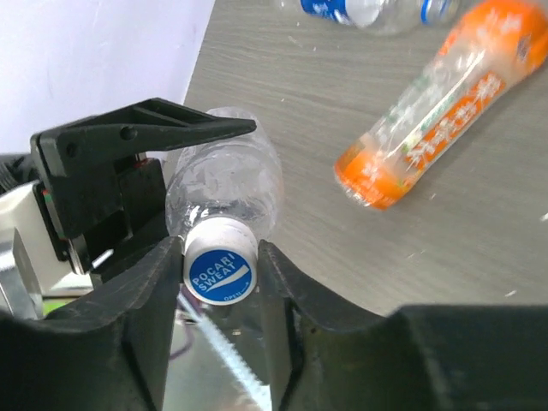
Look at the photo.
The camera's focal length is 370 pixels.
Sliding the camera sideways to centre the bottle seen at 496,49, which way should it move, right or left? -> right
If both were the same real size, which would look smaller in the photo: the bottle seen at 496,49 or the white cap seen at 221,243? -> the bottle
Hauling the white cap seen at 221,243 over to the bottle seen at 496,49, which side of the white cap seen at 221,243 is the leading side, right or left? -> right
If the picture loses rows of pixels from its top, does the bottle seen at 496,49 outlast the white cap seen at 221,243? -> no
If this scene were split into depth-ordered layers for compositing, would the layer for the white cap seen at 221,243 sit above the layer for the bottle seen at 496,49? -> yes
